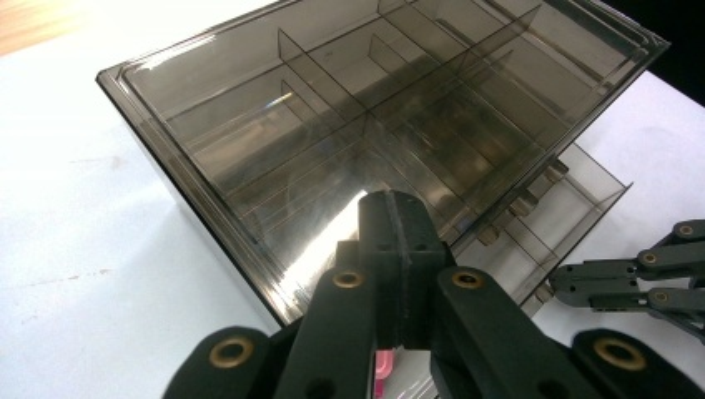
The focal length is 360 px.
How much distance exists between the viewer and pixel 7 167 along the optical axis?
0.215 m

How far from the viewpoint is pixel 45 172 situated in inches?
8.52

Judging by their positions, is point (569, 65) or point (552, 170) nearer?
point (552, 170)

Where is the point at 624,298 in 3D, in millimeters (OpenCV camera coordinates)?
(143, 52, 188)

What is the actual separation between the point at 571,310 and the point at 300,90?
210mm

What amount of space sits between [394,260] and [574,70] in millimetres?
205

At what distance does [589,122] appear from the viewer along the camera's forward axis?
0.154 m

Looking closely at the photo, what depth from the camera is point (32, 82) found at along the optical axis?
24.4 centimetres

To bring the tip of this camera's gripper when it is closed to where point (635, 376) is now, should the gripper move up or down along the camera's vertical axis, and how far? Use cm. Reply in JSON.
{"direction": "down", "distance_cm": 1.8}

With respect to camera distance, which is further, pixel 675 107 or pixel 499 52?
pixel 675 107

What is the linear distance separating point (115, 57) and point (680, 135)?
466 millimetres

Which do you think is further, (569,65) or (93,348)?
(569,65)

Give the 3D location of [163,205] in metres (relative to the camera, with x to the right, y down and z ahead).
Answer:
(-0.114, 0.003, 0.217)

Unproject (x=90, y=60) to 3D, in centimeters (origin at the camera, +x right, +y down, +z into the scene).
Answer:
(-19.0, -10.1, 25.9)

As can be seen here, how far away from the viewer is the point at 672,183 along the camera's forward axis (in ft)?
0.934

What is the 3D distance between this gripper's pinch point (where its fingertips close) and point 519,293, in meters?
0.153

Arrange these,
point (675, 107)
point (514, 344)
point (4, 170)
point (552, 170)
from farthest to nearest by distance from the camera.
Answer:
point (675, 107), point (4, 170), point (552, 170), point (514, 344)

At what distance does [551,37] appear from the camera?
22.0cm

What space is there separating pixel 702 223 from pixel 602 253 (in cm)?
7.0

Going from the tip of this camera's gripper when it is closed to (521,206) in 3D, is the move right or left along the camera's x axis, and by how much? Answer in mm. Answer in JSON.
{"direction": "right", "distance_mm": 58}

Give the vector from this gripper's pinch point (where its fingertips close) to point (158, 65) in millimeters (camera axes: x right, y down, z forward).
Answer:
(-84, -59, 24)

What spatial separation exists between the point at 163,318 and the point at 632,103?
0.403 meters

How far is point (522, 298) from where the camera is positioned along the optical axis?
0.730ft

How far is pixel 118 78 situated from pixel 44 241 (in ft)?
0.424

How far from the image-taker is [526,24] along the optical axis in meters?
0.222

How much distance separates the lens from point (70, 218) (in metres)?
0.206

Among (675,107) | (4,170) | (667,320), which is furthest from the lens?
(675,107)
